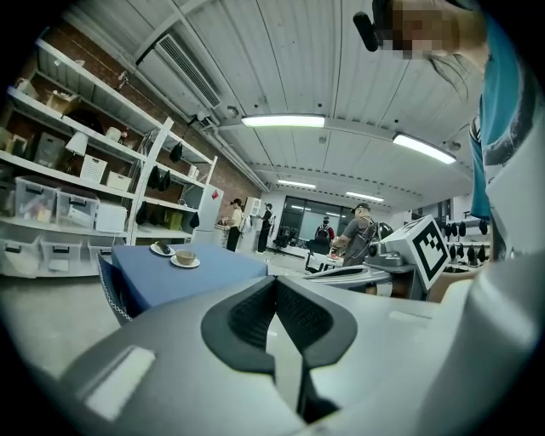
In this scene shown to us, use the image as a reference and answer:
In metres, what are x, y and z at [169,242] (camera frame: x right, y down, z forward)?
(-1.838, 0.479, 1.862)

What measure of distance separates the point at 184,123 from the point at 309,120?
208.5 cm

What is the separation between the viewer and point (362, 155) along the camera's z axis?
2167 mm

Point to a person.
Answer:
[358, 229]

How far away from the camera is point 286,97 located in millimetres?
1405

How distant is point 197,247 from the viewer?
86.1 cm

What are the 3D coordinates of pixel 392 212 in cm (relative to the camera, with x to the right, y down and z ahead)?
(475.3, -9.9, 408.3)

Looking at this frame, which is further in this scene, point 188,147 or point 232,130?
point 232,130

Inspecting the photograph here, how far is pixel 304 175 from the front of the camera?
341.1cm

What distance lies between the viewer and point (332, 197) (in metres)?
4.874

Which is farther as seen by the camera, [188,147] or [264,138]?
[264,138]

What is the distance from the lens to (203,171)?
247.5 cm

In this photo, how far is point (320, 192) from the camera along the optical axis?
500.7 cm

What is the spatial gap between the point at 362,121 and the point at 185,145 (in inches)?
96.97

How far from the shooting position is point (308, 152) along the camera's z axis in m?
2.615

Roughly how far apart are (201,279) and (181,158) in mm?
2288

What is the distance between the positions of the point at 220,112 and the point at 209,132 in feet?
1.372

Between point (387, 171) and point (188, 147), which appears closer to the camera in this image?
point (188, 147)
